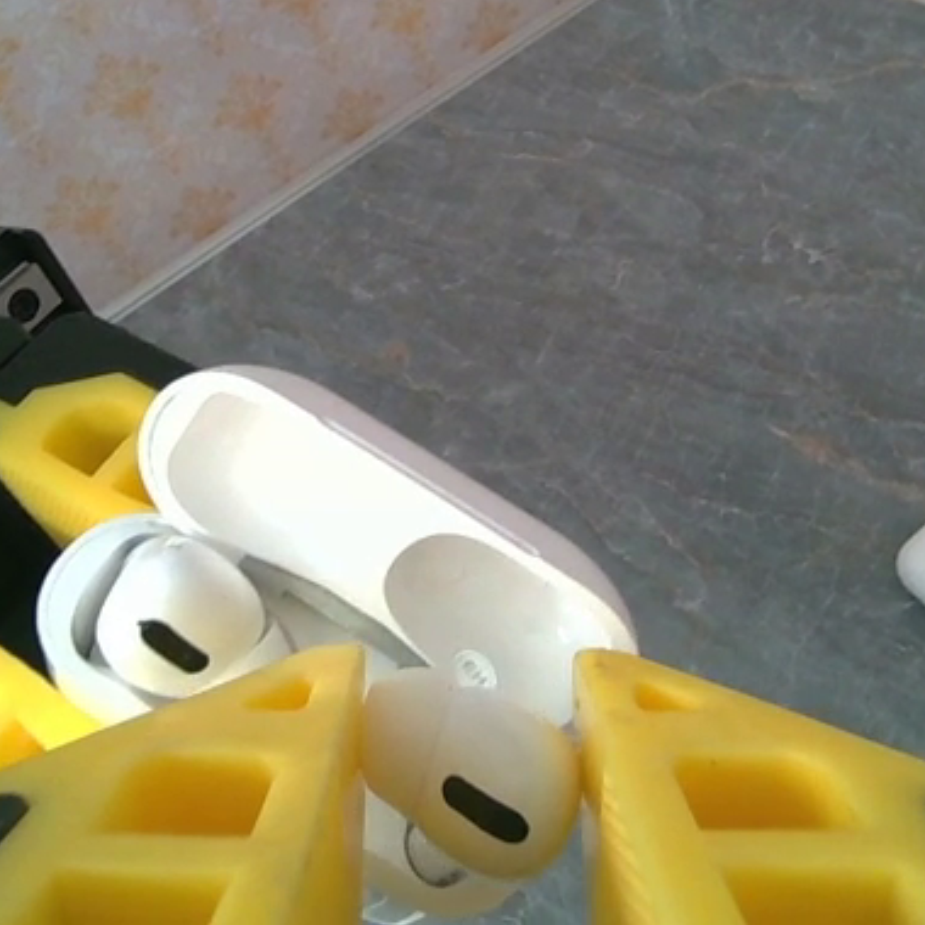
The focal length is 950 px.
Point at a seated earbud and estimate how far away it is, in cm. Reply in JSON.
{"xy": [161, 624], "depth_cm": 9.3}
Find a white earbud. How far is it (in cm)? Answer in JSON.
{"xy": [466, 782], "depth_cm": 8.3}
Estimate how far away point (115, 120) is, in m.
0.661
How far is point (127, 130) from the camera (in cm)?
66.9
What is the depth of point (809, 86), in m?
0.622
